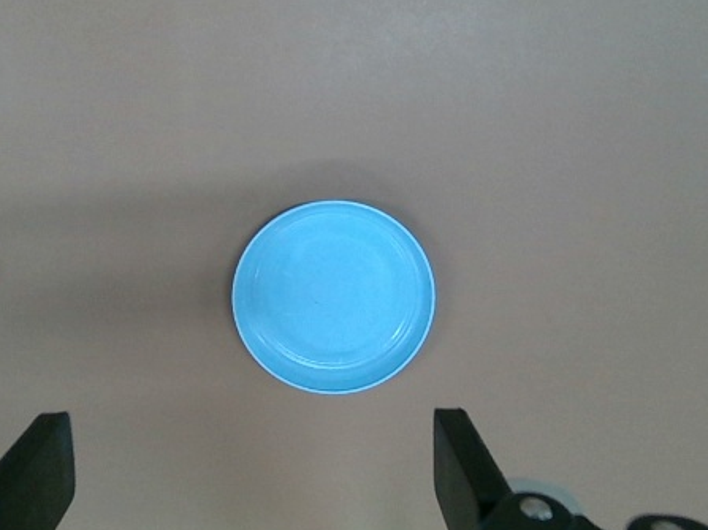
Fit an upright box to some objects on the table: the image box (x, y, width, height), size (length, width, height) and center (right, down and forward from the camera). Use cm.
- blue plate: [233, 201, 203, 193]; [19.2, 19.1, 1.8]; [-2.2, 3.3, 62.3] cm

